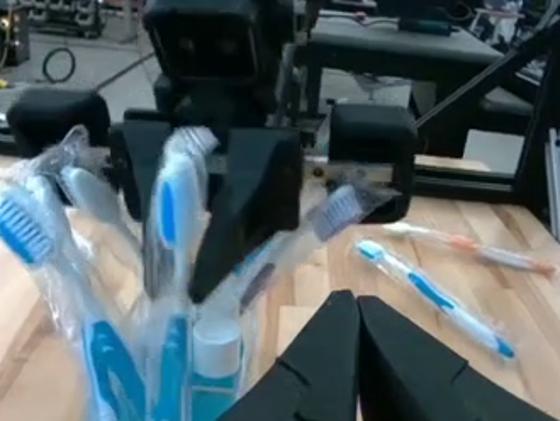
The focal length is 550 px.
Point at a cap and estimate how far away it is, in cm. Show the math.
Pixel: (216, 328)
Edges: (217, 318), (217, 377)
Span in the image = 377 - 318 = 59 px
Physical span ~ 2.8 cm
Depth = focal length * physical span / span in the image = 550 * 2.8 / 59 = 26.1 cm
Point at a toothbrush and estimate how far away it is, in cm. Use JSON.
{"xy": [389, 263], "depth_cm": 52.0}
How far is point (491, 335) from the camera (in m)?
0.429
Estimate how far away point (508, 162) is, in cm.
90.2
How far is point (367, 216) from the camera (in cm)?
27.7
